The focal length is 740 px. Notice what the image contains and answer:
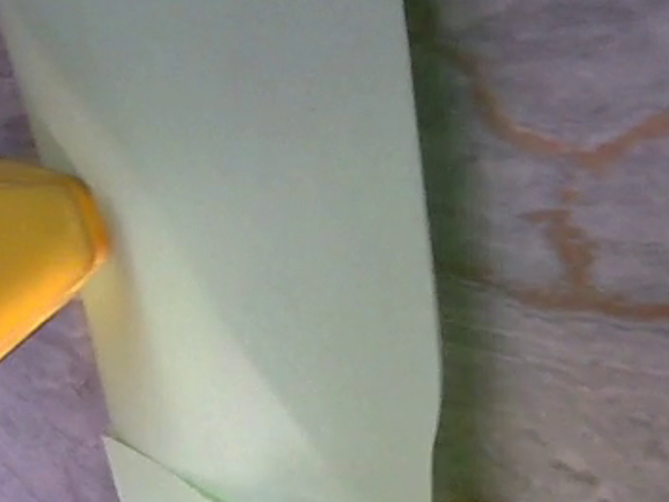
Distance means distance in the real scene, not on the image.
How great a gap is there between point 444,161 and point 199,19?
38 mm

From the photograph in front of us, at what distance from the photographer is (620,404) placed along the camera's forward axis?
0.073 meters

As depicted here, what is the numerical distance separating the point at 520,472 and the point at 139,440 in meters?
0.092

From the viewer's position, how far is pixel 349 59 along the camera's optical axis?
79 millimetres

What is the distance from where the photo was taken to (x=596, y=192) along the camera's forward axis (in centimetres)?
6.7

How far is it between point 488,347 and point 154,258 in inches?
2.37

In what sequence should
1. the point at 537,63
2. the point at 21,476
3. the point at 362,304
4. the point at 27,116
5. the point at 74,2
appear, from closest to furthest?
the point at 537,63
the point at 362,304
the point at 74,2
the point at 27,116
the point at 21,476

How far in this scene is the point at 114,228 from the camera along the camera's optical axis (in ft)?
0.411

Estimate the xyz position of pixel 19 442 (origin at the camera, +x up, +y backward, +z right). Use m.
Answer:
(-0.059, -0.223, -0.096)

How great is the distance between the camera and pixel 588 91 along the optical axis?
0.064 m

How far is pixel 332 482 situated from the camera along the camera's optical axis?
106mm

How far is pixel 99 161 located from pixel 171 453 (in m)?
0.058

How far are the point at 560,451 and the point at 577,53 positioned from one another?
42 mm

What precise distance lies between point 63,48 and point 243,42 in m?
0.046

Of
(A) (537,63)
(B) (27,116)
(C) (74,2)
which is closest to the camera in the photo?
(A) (537,63)

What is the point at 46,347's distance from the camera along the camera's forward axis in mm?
178

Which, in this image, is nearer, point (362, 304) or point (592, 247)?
point (592, 247)

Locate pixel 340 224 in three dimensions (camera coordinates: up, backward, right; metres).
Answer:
(0.003, -0.088, 0.001)

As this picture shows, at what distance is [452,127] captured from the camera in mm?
75

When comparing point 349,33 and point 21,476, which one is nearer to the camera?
point 349,33

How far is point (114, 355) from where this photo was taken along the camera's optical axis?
146 millimetres

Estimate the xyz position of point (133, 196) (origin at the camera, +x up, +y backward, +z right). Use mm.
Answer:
(9, -118, -32)

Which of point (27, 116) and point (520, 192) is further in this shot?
point (27, 116)
